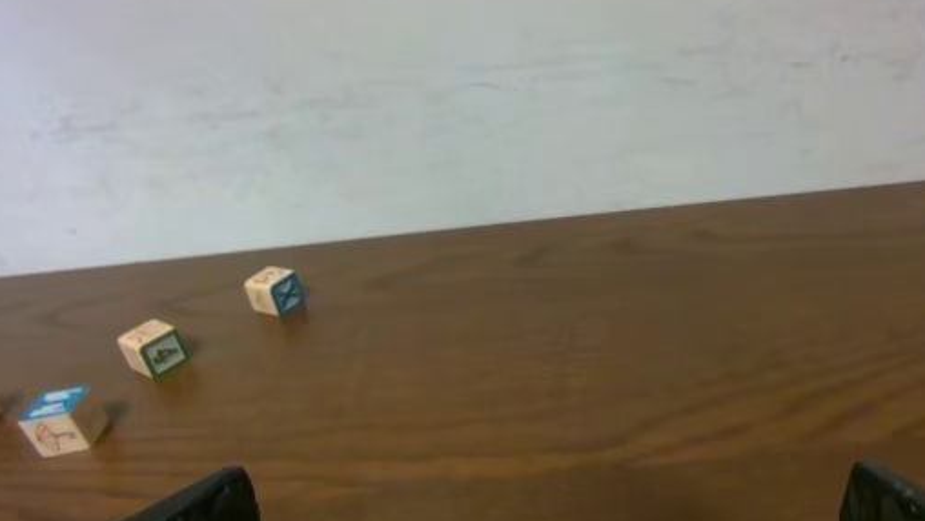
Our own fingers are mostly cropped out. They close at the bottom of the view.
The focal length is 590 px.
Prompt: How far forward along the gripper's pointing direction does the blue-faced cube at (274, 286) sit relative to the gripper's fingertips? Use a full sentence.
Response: Along where the gripper points, the separation between its tips and the blue-faced cube at (274, 286) is 37.2cm.

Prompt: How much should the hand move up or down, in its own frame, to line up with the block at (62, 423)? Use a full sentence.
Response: The TCP, moving up or down in gripper coordinates to center on the block at (62, 423), needs to go 14.9cm down.

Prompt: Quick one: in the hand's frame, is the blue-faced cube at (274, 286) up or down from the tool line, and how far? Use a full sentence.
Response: In the end effector's frame, the vertical correction needed to align with the blue-faced cube at (274, 286) is 12.0cm down.

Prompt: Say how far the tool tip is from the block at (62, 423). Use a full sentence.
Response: From the fingertips, the distance to the block at (62, 423) comes to 39.9cm.

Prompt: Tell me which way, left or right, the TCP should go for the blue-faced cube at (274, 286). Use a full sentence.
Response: The lateral correction needed for the blue-faced cube at (274, 286) is to the left.

